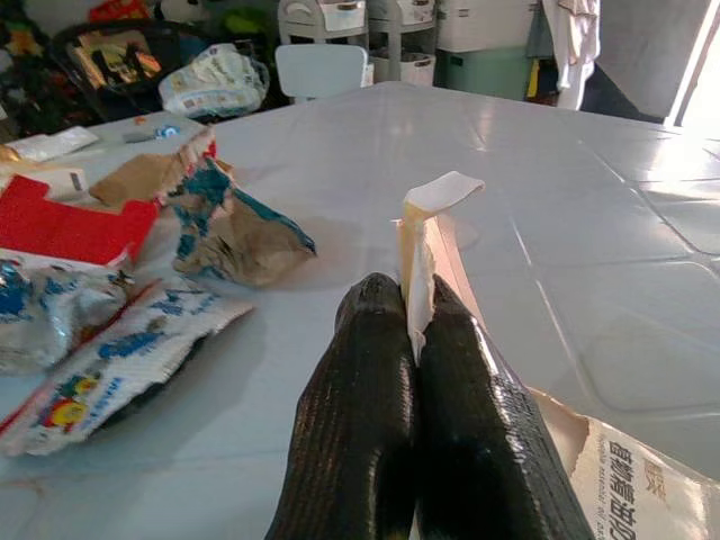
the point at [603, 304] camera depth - 26.2 cm.
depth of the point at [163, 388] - 21.6 cm.
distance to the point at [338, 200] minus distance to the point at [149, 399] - 17.7 cm.
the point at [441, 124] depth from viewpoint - 56.8 cm.
